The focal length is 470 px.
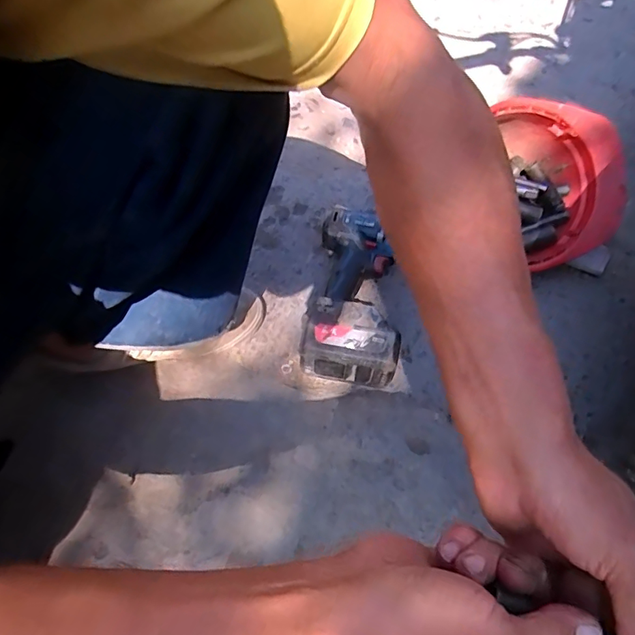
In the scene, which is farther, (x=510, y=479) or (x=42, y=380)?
(x=42, y=380)

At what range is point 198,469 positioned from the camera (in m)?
0.551

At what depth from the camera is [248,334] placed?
0.604 meters

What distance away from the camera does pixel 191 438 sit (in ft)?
1.862

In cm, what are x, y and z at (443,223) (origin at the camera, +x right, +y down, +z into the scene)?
(7.4, -5.6, 26.9)

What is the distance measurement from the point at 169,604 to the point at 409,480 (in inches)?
13.98

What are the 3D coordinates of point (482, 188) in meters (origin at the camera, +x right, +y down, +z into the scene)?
(0.096, -0.075, 0.263)

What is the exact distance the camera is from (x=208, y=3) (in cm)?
19.4

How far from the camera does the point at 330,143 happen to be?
31.13 inches

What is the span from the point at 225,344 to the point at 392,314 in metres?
0.220

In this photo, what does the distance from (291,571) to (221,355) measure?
38.3cm

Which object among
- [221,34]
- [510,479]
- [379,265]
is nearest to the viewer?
[221,34]

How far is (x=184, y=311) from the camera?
462mm

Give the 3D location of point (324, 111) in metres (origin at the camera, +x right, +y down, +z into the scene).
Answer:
(0.014, -0.357, 0.799)

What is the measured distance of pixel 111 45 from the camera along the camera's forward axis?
8.33 inches

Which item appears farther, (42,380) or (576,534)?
(42,380)

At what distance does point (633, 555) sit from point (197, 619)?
0.214 m

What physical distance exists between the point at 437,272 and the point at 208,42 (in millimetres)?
168

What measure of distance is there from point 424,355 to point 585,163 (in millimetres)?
359

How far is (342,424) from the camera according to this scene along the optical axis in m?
0.567

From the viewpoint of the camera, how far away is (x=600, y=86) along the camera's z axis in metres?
0.853

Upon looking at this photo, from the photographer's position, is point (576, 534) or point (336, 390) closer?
point (576, 534)

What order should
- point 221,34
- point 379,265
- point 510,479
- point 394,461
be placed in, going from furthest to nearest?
point 379,265 → point 394,461 → point 510,479 → point 221,34
